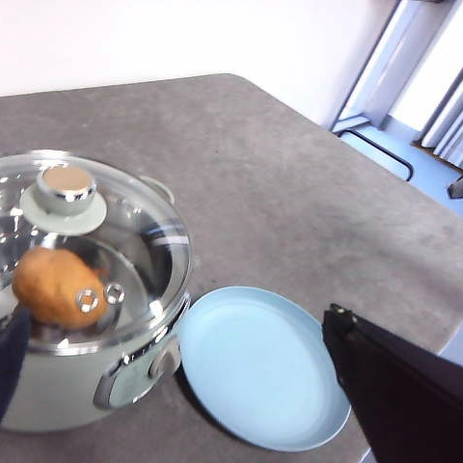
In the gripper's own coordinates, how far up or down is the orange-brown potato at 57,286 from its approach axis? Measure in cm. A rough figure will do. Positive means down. 11
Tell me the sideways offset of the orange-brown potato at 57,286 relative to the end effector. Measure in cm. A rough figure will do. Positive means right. -11
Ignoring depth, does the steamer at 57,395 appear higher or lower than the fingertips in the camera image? lower
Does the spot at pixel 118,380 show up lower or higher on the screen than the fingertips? lower
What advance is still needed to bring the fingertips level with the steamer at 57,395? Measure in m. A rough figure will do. 0.15
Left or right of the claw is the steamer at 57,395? left
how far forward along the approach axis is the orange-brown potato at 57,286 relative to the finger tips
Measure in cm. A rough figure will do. 22
